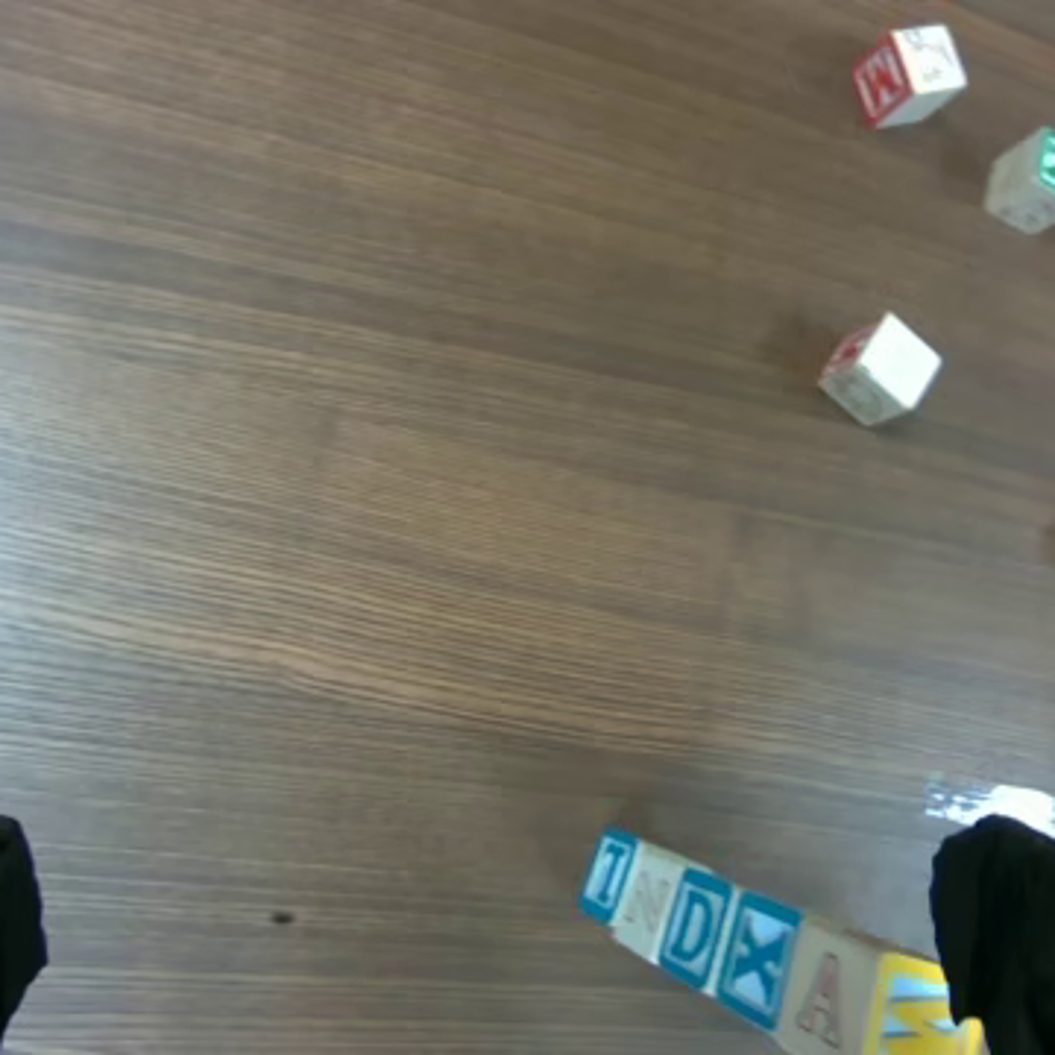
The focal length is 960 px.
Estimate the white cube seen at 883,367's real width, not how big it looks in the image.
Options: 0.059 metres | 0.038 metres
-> 0.038 metres
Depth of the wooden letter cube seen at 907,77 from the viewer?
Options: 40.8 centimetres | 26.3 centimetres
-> 40.8 centimetres
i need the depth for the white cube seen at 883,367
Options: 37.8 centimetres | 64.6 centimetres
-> 37.8 centimetres
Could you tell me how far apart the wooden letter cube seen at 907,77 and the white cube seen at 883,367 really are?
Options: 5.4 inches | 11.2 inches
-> 5.4 inches
